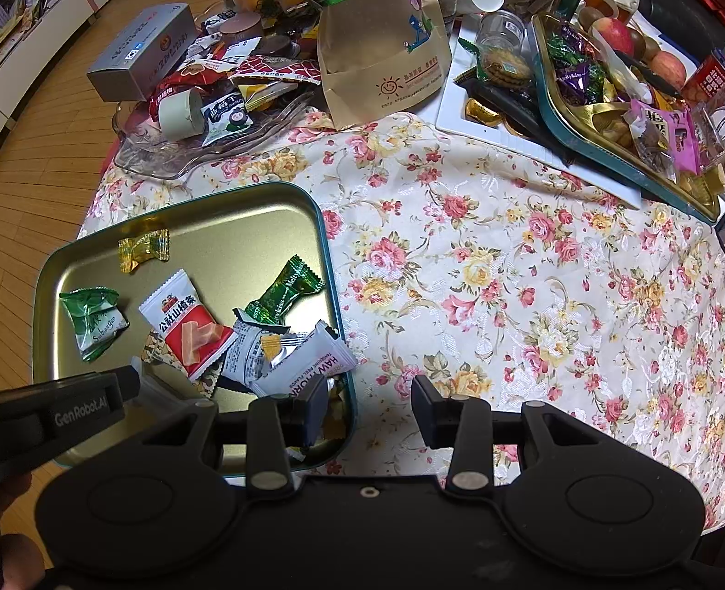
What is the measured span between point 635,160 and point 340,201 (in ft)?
0.93

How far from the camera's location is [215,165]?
0.27 meters

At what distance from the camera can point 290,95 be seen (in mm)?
274

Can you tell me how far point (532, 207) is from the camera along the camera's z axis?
27.7 centimetres

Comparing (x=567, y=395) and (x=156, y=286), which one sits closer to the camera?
(x=567, y=395)

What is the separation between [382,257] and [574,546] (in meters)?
0.24

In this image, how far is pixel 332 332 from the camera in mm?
221

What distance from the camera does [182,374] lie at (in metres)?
0.24

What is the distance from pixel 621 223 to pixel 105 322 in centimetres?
49.4

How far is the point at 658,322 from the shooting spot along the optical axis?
0.25 m

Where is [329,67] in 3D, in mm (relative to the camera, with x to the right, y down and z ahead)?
(-29, -190, 242)

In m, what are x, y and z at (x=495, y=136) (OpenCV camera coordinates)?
(0.120, -0.146, 0.274)

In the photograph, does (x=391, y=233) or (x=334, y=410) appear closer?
(x=334, y=410)

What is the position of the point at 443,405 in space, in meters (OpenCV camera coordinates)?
(0.024, 0.033, 0.097)

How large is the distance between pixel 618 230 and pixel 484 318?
0.18 metres

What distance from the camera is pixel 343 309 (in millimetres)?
260

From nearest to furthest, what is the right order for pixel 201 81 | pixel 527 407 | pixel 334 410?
pixel 527 407
pixel 334 410
pixel 201 81

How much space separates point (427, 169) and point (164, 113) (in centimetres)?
24.6

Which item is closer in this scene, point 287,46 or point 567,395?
point 567,395

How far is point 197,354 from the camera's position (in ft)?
0.74

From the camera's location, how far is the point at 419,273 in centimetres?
26.5

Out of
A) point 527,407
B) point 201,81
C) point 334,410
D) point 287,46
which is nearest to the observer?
point 527,407

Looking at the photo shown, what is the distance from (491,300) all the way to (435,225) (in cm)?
7.6
